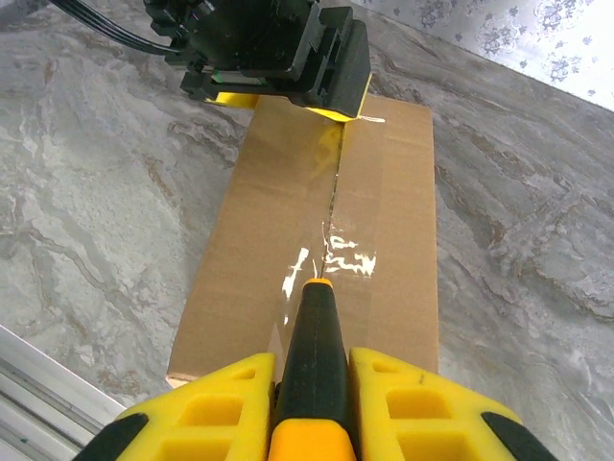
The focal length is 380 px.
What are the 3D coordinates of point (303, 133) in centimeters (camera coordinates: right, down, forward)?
(-0.3, -6.4, 24.9)

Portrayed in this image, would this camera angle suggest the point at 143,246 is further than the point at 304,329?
Yes

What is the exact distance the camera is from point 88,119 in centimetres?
45.5

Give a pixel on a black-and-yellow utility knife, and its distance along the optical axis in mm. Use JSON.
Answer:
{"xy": [317, 323], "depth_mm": 97}

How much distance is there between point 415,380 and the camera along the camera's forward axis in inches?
2.79

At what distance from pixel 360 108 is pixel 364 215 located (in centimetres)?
8.0

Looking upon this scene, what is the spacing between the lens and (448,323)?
380 mm

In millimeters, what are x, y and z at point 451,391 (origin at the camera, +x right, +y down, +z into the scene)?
(26, 29, 67)

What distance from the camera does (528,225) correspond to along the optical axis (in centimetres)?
46.1

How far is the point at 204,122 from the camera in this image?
47.7 centimetres

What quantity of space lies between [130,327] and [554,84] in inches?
28.38

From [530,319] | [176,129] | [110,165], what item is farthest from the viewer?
[176,129]

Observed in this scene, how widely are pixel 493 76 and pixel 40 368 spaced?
717 millimetres

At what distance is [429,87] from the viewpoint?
57.6 cm

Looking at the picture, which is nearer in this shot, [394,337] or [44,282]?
[394,337]

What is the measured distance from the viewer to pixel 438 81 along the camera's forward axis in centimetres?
58.8

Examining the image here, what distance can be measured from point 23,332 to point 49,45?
409 mm

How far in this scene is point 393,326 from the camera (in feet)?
0.603
